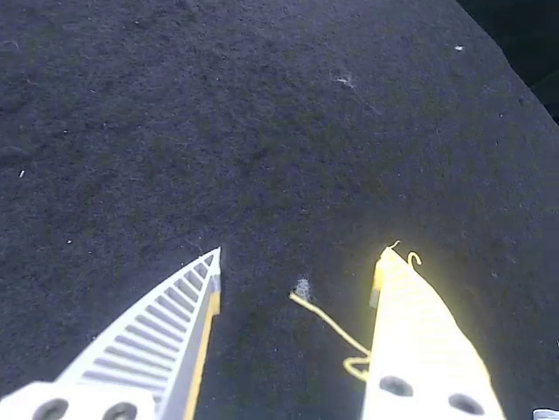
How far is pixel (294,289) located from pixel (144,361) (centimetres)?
11.8
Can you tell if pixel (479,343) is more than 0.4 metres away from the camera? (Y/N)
N.
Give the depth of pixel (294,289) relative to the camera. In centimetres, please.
19.7
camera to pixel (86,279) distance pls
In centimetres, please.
16.3
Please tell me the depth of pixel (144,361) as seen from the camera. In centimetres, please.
8.6
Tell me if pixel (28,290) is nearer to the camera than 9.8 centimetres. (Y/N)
N.
